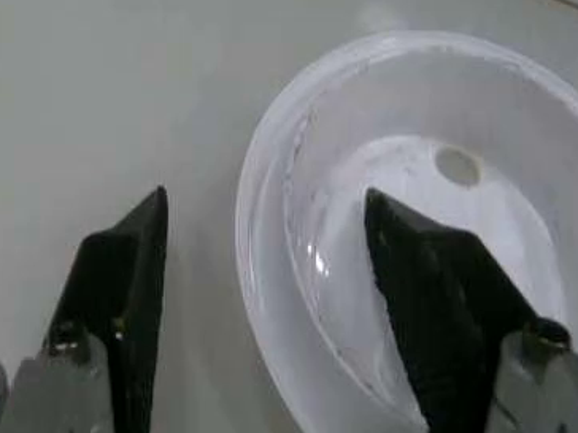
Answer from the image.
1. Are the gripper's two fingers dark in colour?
Yes, both of the gripper's fingers are black.
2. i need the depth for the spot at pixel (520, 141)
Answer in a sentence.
The spot at pixel (520, 141) sits about 7.2 in away.
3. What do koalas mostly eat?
Koalas mostly eat eucalyptus leaves.
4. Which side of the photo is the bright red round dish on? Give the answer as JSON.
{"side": "right", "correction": "The round dish is white, not bright red."}
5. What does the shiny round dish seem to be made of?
Probably smooth, glossy plastic
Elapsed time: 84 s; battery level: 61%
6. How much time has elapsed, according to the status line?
The elapsed time is 84 s.
